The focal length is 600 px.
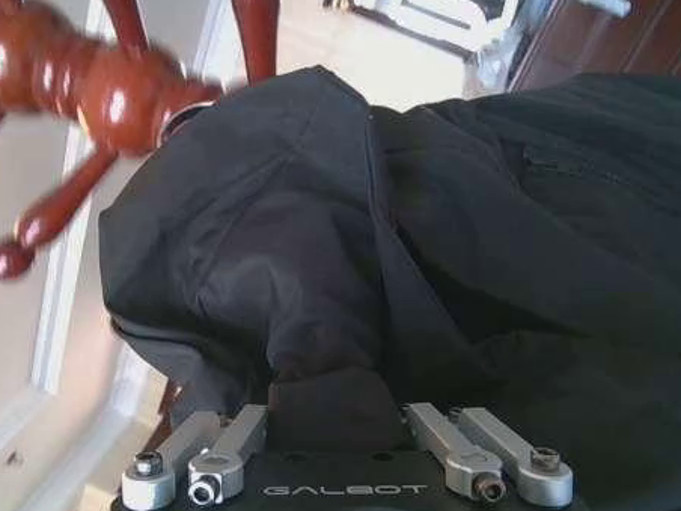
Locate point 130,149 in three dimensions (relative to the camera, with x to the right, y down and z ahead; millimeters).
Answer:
(-148, -74, 409)

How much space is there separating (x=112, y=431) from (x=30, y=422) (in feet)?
4.41

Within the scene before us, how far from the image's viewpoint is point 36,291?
2.92 meters

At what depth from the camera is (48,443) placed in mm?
3644

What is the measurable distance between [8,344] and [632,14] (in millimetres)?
3244

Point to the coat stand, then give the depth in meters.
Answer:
[65,61], 0.400 meters

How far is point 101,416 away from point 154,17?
316.7 centimetres

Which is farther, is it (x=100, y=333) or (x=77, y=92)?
(x=100, y=333)

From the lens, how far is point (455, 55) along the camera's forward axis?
3.20 meters

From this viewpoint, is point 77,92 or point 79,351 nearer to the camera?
point 77,92

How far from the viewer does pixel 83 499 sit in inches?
161.99

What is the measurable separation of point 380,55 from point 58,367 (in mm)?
2510

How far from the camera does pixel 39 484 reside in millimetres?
3776

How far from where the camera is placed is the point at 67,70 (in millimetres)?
400

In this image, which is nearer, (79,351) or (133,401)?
(79,351)

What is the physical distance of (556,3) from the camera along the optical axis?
8.660 feet

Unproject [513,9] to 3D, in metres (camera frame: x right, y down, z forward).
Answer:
(0.780, -1.118, 2.771)

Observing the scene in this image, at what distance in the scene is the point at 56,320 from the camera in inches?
122.11
